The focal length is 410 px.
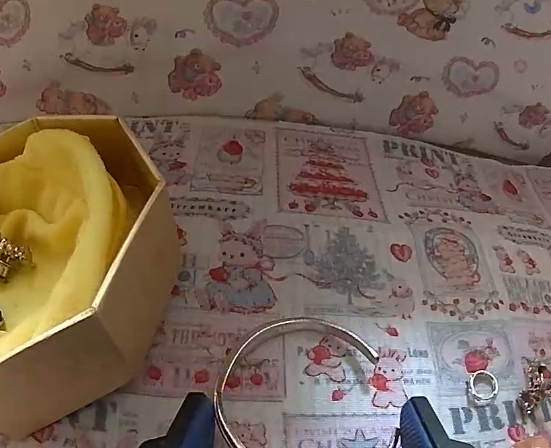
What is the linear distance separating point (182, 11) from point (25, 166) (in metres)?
0.11

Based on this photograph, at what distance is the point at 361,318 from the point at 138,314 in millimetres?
86

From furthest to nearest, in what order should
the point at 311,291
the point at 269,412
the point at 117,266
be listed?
the point at 311,291 → the point at 269,412 → the point at 117,266

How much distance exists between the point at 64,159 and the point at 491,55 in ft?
0.74

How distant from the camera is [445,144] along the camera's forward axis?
0.26 metres

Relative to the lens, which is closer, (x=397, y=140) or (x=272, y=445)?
(x=272, y=445)

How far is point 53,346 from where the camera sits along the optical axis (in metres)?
0.09

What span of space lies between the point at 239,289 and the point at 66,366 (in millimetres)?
76

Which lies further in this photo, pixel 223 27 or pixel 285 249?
pixel 223 27

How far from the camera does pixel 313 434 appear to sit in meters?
0.12

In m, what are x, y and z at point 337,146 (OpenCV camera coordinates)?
(0.035, -0.046, 0.236)

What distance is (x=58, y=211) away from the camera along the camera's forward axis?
15.1cm

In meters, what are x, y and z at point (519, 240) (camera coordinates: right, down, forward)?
(0.134, 0.004, 0.201)

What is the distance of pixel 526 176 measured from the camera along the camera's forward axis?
252 mm

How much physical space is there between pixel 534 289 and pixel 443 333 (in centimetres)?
6.6

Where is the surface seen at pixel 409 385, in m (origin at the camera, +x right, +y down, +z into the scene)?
(0.050, 0.060, 0.140)

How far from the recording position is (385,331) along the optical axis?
0.16 metres

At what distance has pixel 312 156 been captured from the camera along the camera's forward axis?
0.23m

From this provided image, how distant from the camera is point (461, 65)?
212 mm

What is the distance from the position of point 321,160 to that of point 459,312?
0.11 meters

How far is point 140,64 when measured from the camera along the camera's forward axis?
0.21 m

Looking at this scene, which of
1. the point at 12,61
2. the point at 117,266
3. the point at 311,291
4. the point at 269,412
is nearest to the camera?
the point at 117,266
